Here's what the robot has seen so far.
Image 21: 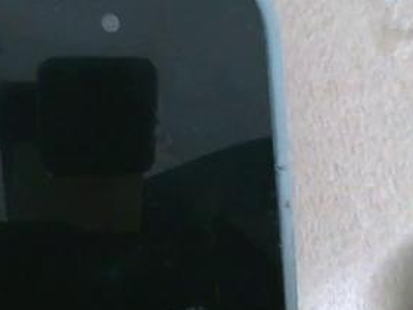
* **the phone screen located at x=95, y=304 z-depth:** 0.110 metres
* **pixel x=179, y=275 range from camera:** 0.112 metres
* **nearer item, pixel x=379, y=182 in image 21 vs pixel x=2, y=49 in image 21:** pixel x=2, y=49 in image 21
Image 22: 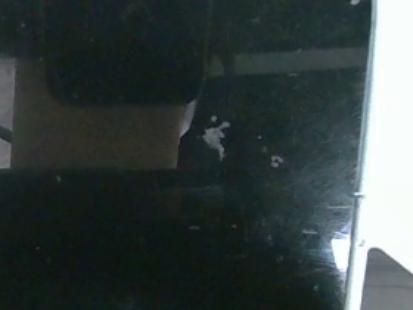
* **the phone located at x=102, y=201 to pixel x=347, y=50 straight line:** 0.038 metres
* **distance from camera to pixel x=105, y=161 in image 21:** 0.107 metres
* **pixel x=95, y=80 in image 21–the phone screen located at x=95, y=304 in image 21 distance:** 0.043 metres
